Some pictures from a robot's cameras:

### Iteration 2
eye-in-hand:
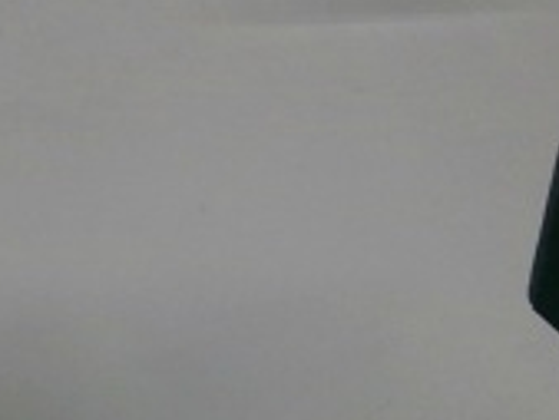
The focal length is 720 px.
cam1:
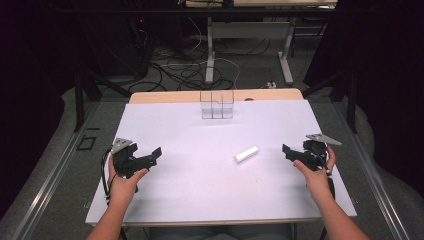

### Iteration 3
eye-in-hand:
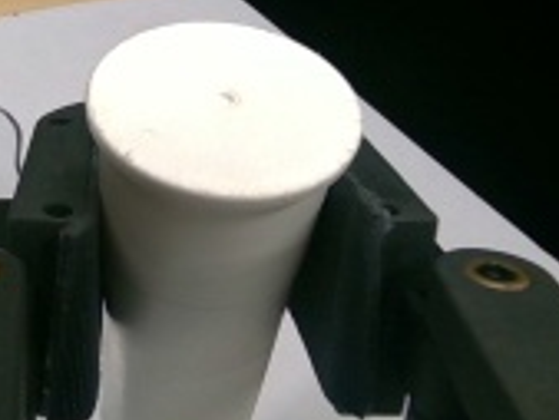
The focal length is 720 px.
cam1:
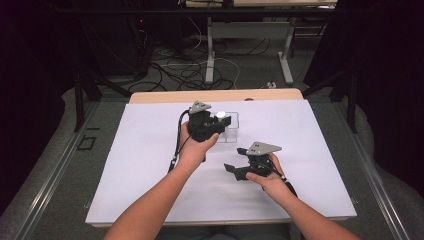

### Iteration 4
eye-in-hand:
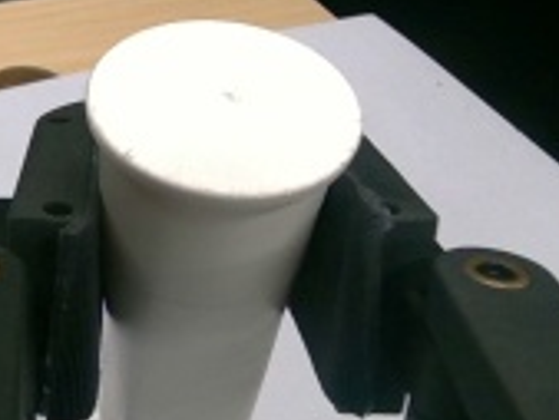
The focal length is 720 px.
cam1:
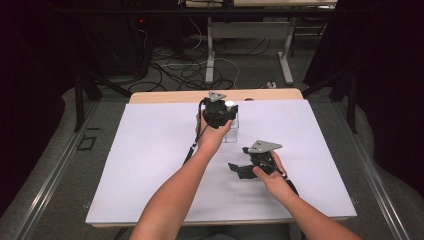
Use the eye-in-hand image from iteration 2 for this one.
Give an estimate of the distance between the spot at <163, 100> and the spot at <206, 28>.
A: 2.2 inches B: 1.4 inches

A

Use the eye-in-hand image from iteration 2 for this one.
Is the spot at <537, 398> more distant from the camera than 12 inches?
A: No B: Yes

A

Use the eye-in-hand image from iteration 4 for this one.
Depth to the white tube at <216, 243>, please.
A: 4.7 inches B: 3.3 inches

B

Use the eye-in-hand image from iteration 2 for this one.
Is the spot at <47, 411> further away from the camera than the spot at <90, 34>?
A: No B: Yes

A

